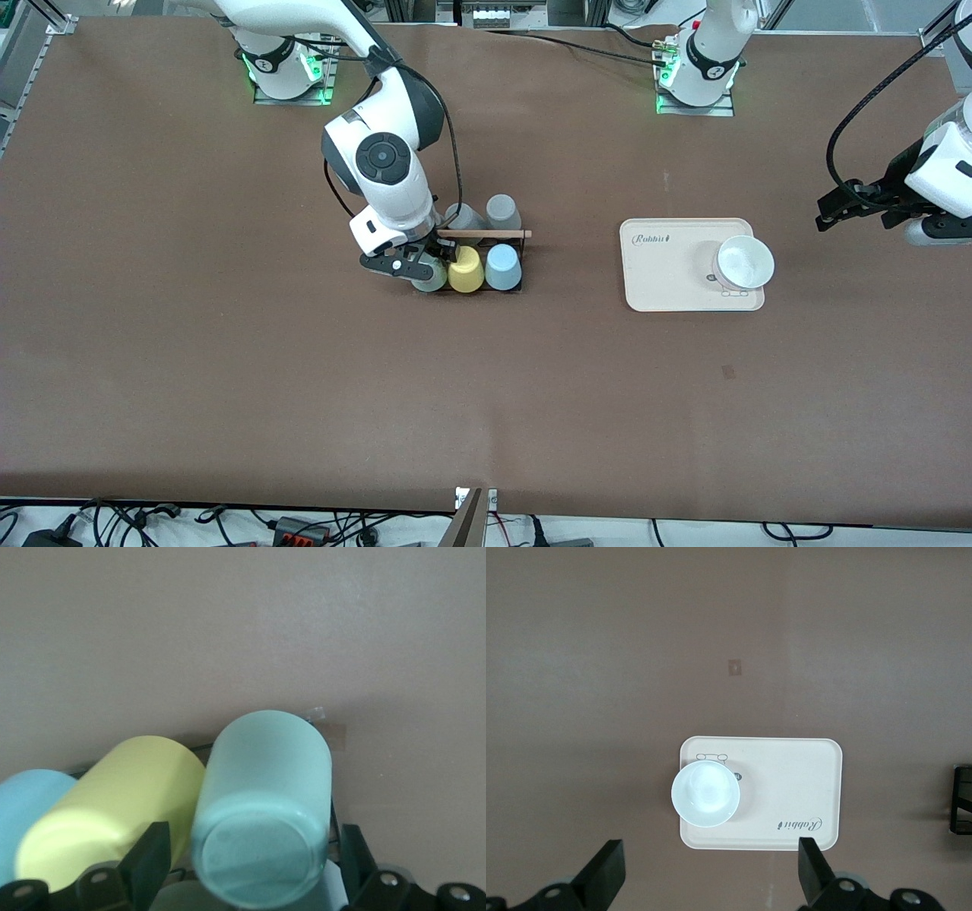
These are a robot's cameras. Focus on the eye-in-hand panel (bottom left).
Find the true width of the mint cup at column 266, row 790.
A. 10.0 cm B. 5.6 cm
B
Longest side of the mint cup at column 266, row 790 — how long?
A. 30.9 cm B. 5.6 cm C. 17.5 cm D. 9.9 cm
D
Give me the depth of the blue cup at column 22, row 803.
A. 18.6 cm B. 9.1 cm C. 38.0 cm D. 4.4 cm
A
Give the depth of the yellow cup at column 114, row 807 relative to the camera.
A. 14.7 cm B. 7.7 cm C. 28.0 cm
A
